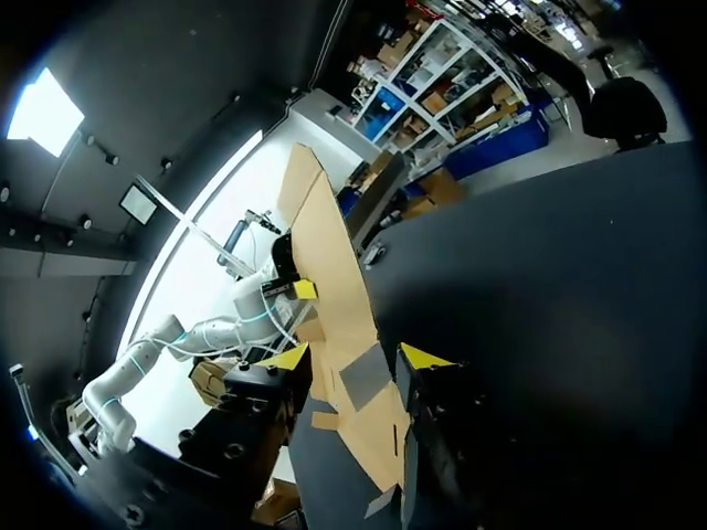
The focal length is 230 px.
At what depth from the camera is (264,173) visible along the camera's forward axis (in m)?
3.192

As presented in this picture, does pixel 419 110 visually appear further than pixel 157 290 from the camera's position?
No

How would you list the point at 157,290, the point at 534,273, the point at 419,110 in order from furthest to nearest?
1. the point at 157,290
2. the point at 419,110
3. the point at 534,273

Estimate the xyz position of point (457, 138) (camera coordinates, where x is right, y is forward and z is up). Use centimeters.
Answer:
(117.9, 222.0, 147.0)

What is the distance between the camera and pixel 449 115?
227.0 centimetres

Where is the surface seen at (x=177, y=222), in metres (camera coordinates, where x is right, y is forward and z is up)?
(-2.610, 2.623, 0.629)

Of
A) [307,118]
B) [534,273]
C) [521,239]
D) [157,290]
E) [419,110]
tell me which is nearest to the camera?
[534,273]

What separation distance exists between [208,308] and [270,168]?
2.320 meters

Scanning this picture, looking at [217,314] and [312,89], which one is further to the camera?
[312,89]

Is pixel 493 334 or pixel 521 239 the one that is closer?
pixel 493 334

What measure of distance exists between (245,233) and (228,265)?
147.4 cm

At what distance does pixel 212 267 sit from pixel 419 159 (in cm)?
333.0

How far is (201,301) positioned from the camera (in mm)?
2849

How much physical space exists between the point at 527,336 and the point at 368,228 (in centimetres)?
199.6

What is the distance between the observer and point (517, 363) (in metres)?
0.177

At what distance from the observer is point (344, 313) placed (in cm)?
22.4

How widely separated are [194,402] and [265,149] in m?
4.140

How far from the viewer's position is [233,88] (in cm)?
243.2

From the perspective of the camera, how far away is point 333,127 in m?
3.287

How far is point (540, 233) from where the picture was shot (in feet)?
0.785

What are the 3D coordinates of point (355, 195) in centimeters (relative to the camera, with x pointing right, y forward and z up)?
(-0.9, 230.9, 71.0)

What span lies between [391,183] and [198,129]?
3.032 meters

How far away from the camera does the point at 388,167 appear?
2.126 m
